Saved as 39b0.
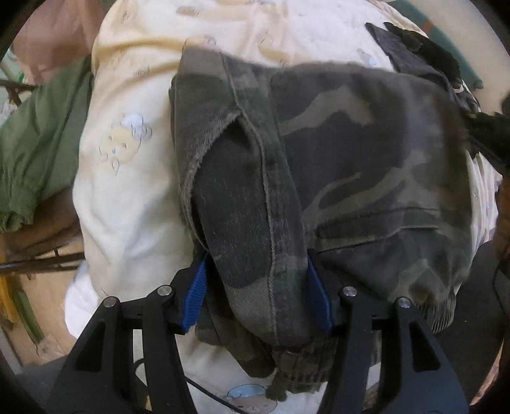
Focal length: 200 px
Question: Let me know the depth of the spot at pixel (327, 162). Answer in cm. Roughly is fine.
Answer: 13 cm

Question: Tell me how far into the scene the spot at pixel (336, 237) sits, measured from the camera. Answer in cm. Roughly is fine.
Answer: 13 cm

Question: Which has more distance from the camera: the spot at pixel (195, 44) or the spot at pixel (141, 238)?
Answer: The spot at pixel (195, 44)

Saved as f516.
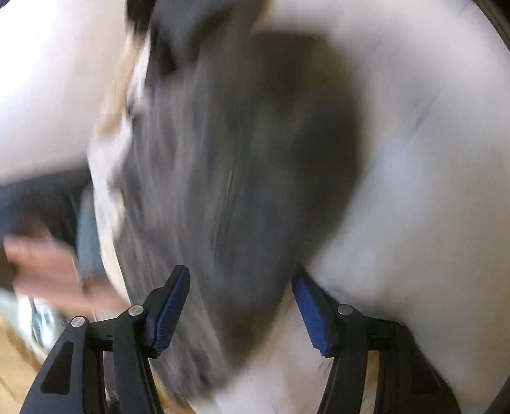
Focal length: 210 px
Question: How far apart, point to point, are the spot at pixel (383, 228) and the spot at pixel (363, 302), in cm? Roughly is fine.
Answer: 4 cm

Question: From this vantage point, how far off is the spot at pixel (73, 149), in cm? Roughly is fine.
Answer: 115 cm

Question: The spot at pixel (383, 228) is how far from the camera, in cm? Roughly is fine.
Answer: 8 cm

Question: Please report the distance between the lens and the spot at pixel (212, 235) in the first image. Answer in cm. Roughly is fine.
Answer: 10 cm

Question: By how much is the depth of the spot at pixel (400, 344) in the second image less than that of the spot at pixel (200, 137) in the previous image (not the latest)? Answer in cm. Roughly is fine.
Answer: 4 cm

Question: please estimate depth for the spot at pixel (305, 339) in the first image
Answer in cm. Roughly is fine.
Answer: 9 cm

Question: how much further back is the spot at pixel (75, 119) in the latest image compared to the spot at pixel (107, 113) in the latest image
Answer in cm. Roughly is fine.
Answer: 20 cm

